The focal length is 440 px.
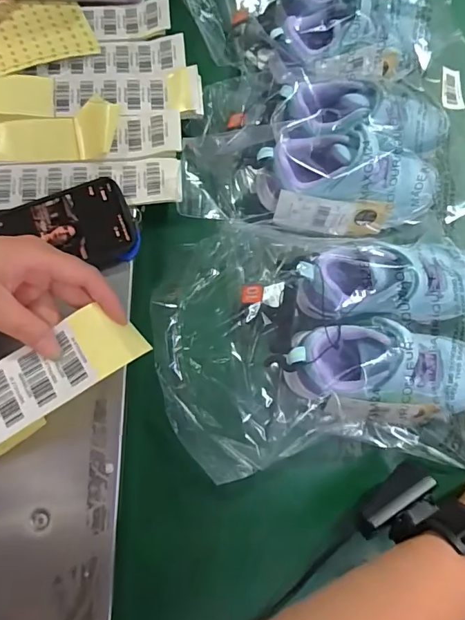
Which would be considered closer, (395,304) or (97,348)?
(97,348)

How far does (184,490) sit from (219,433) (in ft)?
0.269

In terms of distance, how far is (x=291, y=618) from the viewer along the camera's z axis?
0.934 feet

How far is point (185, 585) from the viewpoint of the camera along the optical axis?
1.347ft

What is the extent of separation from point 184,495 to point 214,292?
0.629 ft

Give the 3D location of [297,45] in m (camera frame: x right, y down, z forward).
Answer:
(0.071, -0.294, 0.466)

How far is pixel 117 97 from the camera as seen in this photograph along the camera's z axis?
0.461 metres

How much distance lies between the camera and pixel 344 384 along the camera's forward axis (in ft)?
1.311

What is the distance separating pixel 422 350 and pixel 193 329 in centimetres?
20.6

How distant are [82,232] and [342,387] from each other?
0.918 ft

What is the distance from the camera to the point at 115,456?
0.397m

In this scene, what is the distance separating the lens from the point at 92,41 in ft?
1.552

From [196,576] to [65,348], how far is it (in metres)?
0.243

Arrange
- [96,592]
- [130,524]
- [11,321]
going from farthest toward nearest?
[130,524] > [96,592] > [11,321]

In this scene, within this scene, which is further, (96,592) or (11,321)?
(96,592)

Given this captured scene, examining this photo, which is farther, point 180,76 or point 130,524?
point 180,76

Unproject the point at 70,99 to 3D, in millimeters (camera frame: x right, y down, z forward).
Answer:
(-176, -229, 452)

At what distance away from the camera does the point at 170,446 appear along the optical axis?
42.9 centimetres

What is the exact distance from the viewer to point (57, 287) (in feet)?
1.031

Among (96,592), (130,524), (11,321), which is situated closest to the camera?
(11,321)

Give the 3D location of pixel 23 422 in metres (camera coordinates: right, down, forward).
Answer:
(-0.144, 0.075, 0.306)

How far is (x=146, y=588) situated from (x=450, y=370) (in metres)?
0.328

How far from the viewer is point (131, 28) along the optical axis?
48.7 cm
